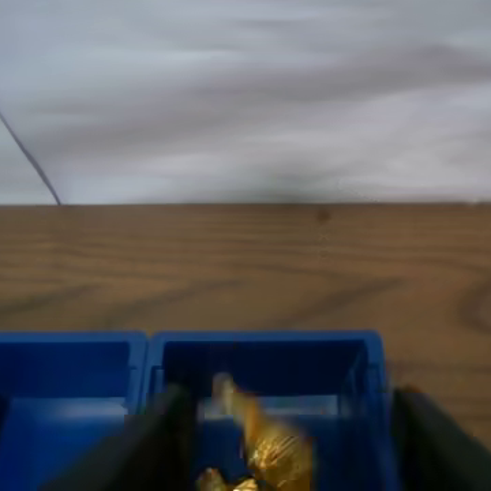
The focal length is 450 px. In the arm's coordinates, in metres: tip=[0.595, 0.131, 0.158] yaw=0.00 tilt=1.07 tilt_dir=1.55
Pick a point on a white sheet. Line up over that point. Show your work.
White sheet: at (176, 100)
Going straight down, the gripper lands at: (282, 462)
Offset right in the image ≈ -0.064 m
Offset up in the image ≈ 0.158 m
Image right, in the arm's axes = (cos(yaw), sin(yaw)) = (cos(0.00), sin(0.00)) = (1.000, 0.000)
Image up, in the arm's axes = (-sin(yaw), cos(yaw)) = (0.000, 1.000)
Move = offset right × image right + offset up × image up = -0.064 × (1.000, 0.000) + 0.158 × (0.000, 1.000) = (-0.064, 0.158) m
New position = tip + move = (0.595, 0.131) + (-0.064, 0.158) = (0.531, 0.289) m
Distance to move = √((-0.064)² + 0.158²) = 0.170 m
Already lined up (within 0.02 m)? 0.170 ≥ 0.02, so no
